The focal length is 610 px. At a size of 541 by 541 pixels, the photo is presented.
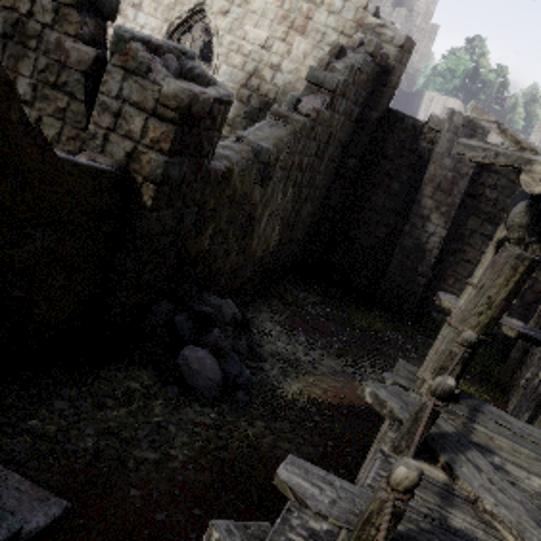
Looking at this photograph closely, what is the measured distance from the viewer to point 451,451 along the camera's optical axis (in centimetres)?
514

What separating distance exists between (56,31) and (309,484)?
8381mm

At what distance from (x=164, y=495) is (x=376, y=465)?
3.63m

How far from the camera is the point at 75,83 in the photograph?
10.0 metres

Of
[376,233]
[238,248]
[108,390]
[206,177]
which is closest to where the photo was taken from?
[108,390]

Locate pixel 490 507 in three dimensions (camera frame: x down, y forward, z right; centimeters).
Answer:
(185, 450, 172)

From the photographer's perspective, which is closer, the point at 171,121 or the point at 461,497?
the point at 461,497

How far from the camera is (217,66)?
1940cm

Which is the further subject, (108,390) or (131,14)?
(131,14)

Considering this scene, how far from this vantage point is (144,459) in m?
8.06

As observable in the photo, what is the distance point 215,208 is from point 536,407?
23.3 feet

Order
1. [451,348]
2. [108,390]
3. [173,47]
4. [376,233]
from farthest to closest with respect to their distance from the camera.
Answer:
[376,233] → [173,47] → [108,390] → [451,348]

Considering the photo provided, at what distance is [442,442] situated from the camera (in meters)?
5.26

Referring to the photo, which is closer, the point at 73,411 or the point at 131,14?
the point at 73,411

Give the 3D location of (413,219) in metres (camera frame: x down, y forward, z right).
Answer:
(-1.56, 18.67, 4.52)

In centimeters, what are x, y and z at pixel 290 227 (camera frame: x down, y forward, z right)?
(-113, 1669, 65)

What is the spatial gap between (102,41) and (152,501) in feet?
23.1

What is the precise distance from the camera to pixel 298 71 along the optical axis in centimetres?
1840

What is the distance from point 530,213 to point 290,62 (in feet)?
44.8

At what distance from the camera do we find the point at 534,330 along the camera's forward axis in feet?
33.8

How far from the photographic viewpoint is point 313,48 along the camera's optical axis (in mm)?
18149

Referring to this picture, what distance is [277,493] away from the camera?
813 centimetres

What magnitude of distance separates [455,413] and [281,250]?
1098 centimetres
